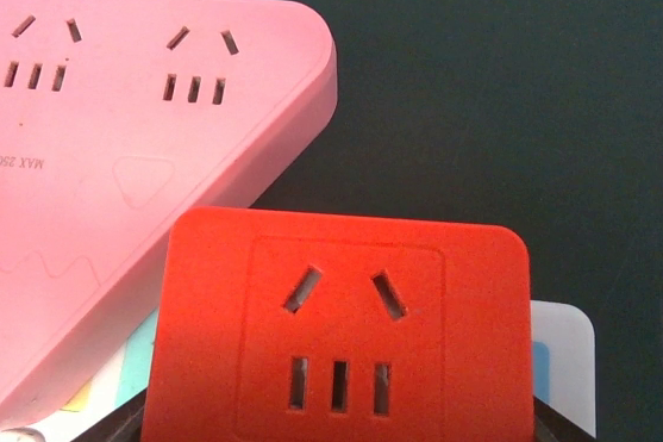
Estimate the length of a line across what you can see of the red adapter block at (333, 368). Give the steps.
Actual size ≈ 6.3 cm
Edge pixels: (152, 368), (530, 368)
Apparent size = 530 - 152 = 378 px
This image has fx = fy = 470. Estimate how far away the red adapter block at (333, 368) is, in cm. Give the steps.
Distance from the camera = focal length × actual size / apparent size = 470 × 6.3 / 378 = 7.8 cm
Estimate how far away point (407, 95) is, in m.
0.19
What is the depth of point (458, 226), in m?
0.08
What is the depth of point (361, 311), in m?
0.08
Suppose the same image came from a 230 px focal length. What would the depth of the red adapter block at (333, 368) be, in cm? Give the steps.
Distance from the camera = focal length × actual size / apparent size = 230 × 6.3 / 378 = 3.8 cm
